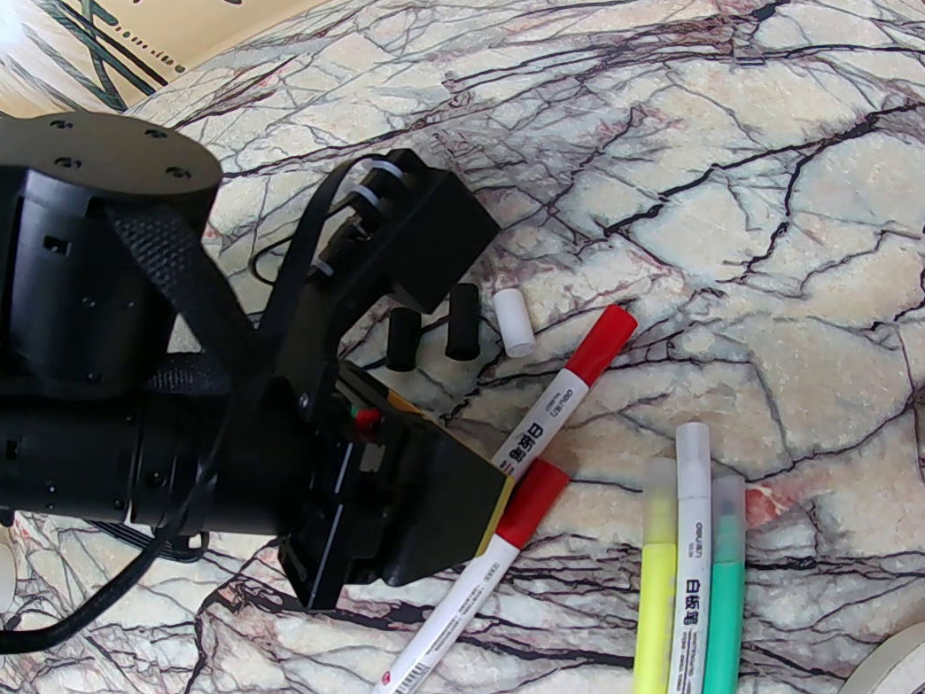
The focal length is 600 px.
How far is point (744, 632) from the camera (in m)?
0.20
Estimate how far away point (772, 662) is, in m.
0.19
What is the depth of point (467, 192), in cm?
18.6
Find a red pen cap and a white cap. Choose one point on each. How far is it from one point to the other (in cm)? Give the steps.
Red pen cap: at (533, 496), depth: about 24.6 cm
White cap: at (518, 339), depth: about 27.2 cm
Gap across the image: about 7.0 cm
Depth gap = 27.2 - 24.6 = 2.6 cm
Straight-line distance = sqrt(gap across the image^2 + depth gap^2) = sqrt(7.0^2 + 2.6^2) = 7.5 cm
